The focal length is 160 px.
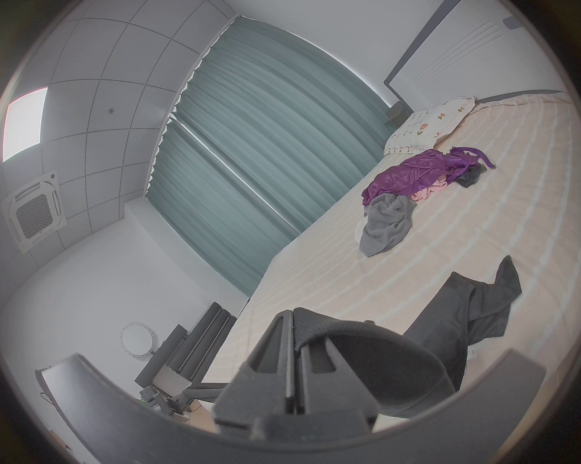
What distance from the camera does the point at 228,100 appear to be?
4.584 feet

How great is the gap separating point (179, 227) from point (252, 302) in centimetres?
216.4

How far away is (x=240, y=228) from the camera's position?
208.0 centimetres

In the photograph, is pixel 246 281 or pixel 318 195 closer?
pixel 318 195

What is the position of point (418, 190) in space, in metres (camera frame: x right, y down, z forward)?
(0.431, -0.140, 0.427)

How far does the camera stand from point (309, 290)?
0.608 metres

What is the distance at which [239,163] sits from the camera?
66.96 inches

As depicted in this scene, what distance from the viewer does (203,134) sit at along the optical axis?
1627mm

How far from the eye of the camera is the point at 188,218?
2.247m

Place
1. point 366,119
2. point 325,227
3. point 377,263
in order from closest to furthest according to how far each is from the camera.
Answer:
point 377,263, point 325,227, point 366,119

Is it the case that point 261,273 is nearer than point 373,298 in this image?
No

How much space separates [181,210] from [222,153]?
1.250 metres

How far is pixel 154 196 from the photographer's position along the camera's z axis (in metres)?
2.268

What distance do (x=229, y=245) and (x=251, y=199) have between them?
831mm

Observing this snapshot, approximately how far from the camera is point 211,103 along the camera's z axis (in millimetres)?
1439

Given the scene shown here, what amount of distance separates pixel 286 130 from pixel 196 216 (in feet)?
5.833

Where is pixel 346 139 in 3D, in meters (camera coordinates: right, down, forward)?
(0.561, -0.918, 1.358)

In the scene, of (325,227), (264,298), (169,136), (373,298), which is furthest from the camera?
(169,136)

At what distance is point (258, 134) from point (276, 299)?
5.286 feet

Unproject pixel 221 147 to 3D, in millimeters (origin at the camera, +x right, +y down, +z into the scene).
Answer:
(-834, -1028, 1659)

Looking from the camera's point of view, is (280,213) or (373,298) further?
(280,213)

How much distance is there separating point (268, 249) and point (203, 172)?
4.504 ft

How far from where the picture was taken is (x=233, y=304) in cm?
243.2
